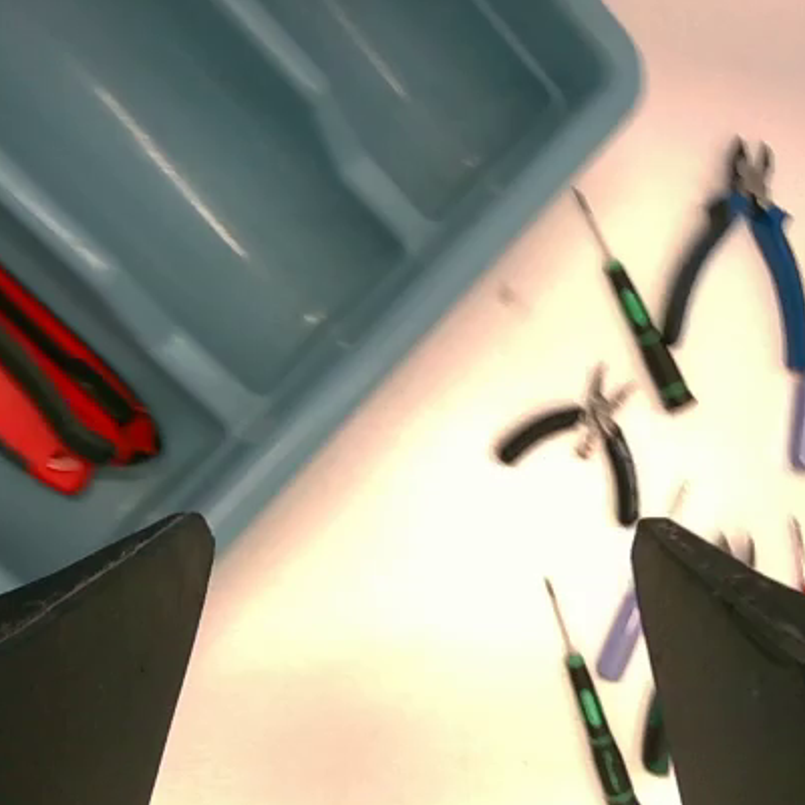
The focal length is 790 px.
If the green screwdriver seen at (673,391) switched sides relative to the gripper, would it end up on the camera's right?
no
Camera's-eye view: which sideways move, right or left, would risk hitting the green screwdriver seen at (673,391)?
right
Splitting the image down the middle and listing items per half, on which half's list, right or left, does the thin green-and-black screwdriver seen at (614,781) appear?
right
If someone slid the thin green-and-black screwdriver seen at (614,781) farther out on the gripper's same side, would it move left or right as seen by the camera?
right
